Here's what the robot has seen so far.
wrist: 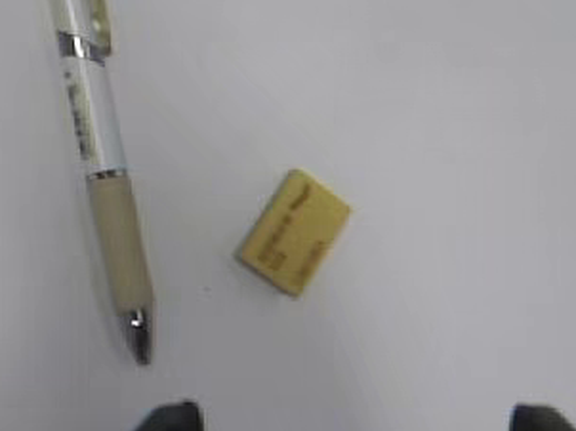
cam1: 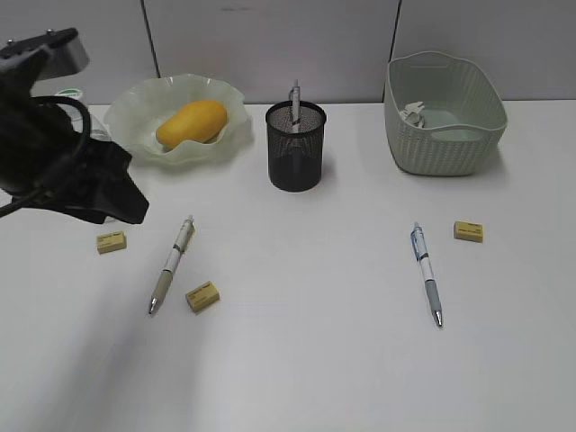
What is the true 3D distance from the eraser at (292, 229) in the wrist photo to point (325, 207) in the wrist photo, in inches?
0.5 inches.
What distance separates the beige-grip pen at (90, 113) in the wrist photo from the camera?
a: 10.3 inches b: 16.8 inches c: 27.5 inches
a: 10.3 inches
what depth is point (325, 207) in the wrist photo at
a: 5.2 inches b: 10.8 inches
b: 10.8 inches
